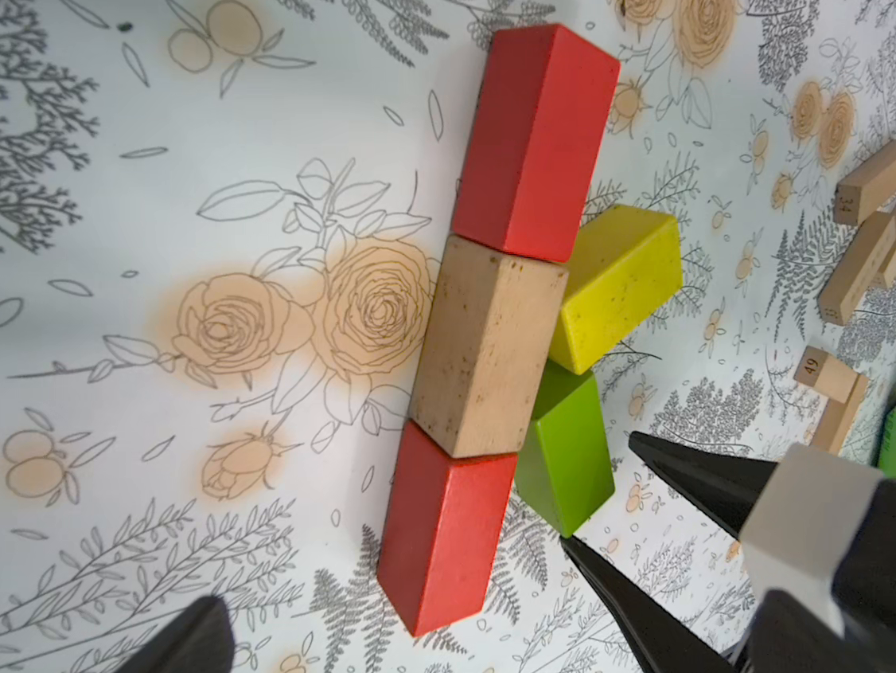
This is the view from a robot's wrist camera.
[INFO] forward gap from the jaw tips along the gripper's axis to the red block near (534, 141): 89 millimetres
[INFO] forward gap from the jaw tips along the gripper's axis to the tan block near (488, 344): 74 millimetres
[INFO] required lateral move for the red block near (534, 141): right
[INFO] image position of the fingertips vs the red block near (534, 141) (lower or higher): lower
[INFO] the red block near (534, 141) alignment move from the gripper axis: right: 14 millimetres, up: 61 millimetres
